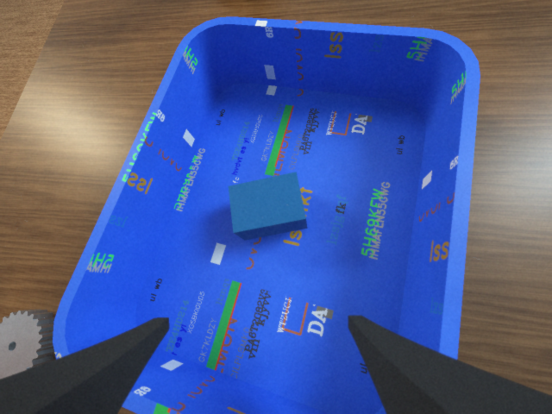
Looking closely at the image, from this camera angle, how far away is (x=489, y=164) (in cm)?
20.2

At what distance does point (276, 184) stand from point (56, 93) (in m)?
0.30

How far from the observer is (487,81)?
0.22m

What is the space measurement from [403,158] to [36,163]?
0.36 metres

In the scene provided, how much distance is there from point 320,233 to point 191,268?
108 mm

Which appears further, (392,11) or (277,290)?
(392,11)

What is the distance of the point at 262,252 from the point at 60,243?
0.627ft

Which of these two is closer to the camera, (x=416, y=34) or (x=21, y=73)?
(x=416, y=34)

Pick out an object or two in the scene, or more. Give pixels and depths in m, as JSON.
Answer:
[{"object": "block", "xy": [266, 207], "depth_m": 0.183}, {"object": "bin", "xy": [297, 289], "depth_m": 0.193}, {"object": "gear", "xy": [25, 341], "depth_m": 0.198}]

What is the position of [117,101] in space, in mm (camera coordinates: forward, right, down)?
(280, -172, -115)

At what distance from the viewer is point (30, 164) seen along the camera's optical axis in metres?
0.27

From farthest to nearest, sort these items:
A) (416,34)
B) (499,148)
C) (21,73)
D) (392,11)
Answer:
(21,73) > (392,11) > (499,148) > (416,34)

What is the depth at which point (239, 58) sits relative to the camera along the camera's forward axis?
229 mm

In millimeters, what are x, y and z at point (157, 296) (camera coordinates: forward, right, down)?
(207, -95, 72)

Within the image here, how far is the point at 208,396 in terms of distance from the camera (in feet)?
0.49

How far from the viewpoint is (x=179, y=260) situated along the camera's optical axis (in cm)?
21.3

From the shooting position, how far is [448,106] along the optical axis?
17.6 cm

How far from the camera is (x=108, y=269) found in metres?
0.17
